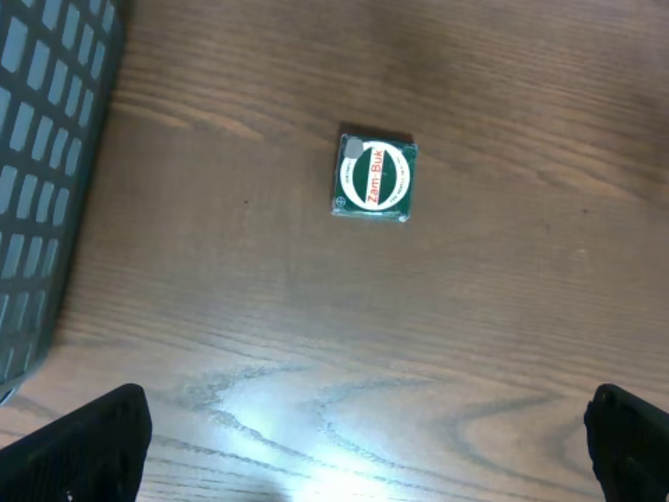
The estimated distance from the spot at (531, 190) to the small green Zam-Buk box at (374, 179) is 14.5 cm.
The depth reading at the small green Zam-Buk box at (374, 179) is 36.1 cm.
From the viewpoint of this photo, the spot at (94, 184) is 37.9 cm away.
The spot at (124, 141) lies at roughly 38.2 cm from the camera.
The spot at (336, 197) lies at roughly 35.9 cm from the camera.
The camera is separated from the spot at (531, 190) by 38.8 cm.
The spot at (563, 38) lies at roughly 40.0 cm from the camera.
